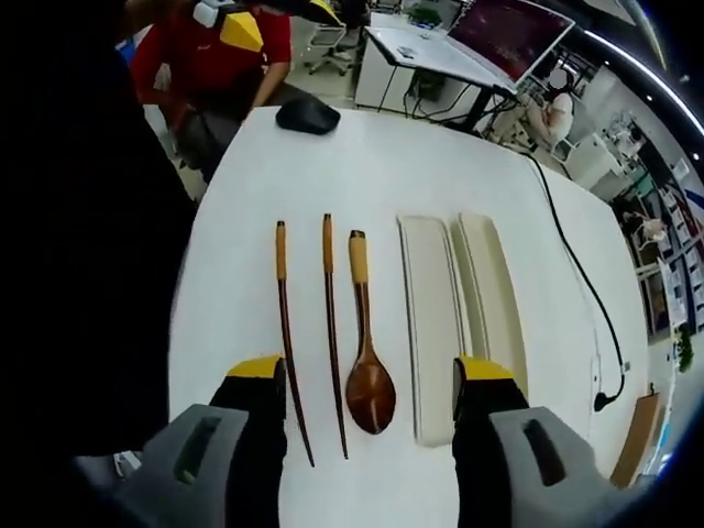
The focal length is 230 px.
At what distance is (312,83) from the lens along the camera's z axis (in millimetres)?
1783

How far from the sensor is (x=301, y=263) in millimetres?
213

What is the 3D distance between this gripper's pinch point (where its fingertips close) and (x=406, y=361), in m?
0.076

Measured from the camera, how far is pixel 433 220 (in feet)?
0.855

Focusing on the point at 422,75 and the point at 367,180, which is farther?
the point at 422,75

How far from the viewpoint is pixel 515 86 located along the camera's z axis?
28.5 centimetres

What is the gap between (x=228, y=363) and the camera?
16.1cm

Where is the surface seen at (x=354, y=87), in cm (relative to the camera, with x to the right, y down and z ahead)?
(-8.8, -166.9, 182.5)

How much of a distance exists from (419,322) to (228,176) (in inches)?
10.88

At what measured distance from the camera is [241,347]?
0.558 feet

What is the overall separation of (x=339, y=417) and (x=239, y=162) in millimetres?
309

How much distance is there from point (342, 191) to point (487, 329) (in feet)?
0.716

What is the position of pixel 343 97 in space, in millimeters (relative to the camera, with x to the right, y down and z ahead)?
(-177, -1425, 1698)

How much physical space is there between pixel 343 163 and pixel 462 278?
7.85 inches

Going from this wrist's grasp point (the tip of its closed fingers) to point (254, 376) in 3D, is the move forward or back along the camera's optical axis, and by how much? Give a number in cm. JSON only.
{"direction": "back", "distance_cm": 4.4}

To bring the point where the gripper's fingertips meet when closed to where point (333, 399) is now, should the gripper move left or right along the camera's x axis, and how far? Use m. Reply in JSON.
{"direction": "left", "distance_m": 0.036}

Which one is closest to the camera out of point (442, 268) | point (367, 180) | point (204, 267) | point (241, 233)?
point (204, 267)

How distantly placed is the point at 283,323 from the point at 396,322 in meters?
0.100

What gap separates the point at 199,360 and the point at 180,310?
0.170ft

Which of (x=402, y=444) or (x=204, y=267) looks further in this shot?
(x=204, y=267)

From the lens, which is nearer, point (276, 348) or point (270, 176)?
point (276, 348)

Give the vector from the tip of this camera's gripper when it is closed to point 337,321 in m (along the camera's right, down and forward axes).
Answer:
(-0.034, -0.001, 0.068)

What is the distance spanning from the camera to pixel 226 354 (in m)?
0.164

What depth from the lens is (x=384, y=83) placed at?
4.801ft

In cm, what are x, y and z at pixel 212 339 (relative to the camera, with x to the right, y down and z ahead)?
(-13.4, 7.2, 16.6)

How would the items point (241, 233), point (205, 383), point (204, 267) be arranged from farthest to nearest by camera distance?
point (241, 233), point (204, 267), point (205, 383)

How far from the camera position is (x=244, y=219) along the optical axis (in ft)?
0.728
